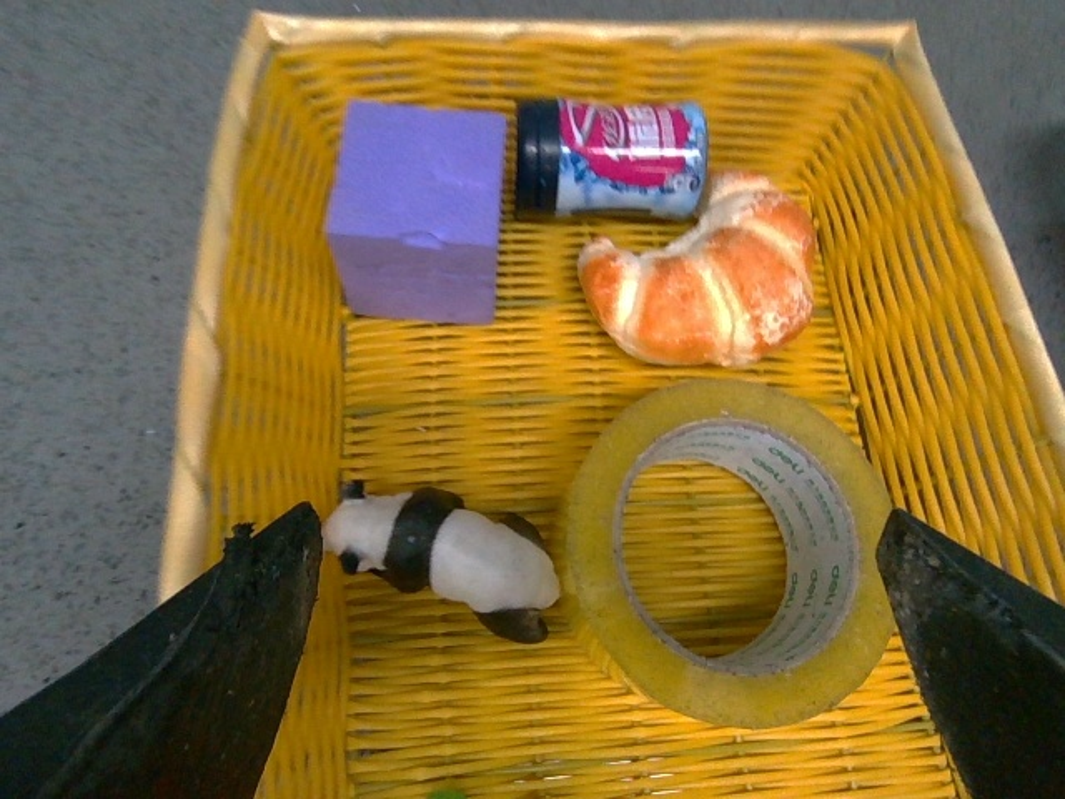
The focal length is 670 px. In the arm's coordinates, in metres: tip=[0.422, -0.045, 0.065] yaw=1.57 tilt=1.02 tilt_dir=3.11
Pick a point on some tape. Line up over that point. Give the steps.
Tape: at (826, 636)
Going straight down, the gripper lands at: (527, 667)
Offset right in the image ≈ 0.089 m
Offset up in the image ≈ 0.005 m
Image right, in the arm's axes = (cos(yaw), sin(yaw)) = (cos(1.57), sin(1.57)) = (0.001, 1.000)
Image up, in the arm's axes = (-sin(yaw), cos(yaw)) = (-1.000, 0.001)
Move = offset right × image right + offset up × image up = 0.089 × (0.001, 1.000) + 0.005 × (-1.000, 0.001) = (-0.005, 0.089) m
Target = tip + move = (0.422, -0.045) + (-0.005, 0.089) = (0.417, 0.044) m
Distance to move = √((-0.005)² + 0.089²) = 0.089 m
Lined up to begin with (within 0.02 m)? 0.089 ≥ 0.02, so no
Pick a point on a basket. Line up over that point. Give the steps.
Basket: at (919, 353)
Going straight down, the gripper lands at: (527, 667)
Offset right in the image ≈ 0.153 m
Offset up in the image ≈ 0.117 m
Image right, in the arm's axes = (cos(yaw), sin(yaw)) = (cos(1.57), sin(1.57)) = (0.001, 1.000)
Image up, in the arm's axes = (-sin(yaw), cos(yaw)) = (-1.000, 0.001)
Move = offset right × image right + offset up × image up = 0.153 × (0.001, 1.000) + 0.117 × (-1.000, 0.001) = (-0.117, 0.153) m
Target = tip + move = (0.422, -0.045) + (-0.117, 0.153) = (0.305, 0.108) m
Distance to move = √((-0.117)² + 0.153²) = 0.193 m
Lined up to begin with (within 0.02 m)? 0.193 ≥ 0.02, so no
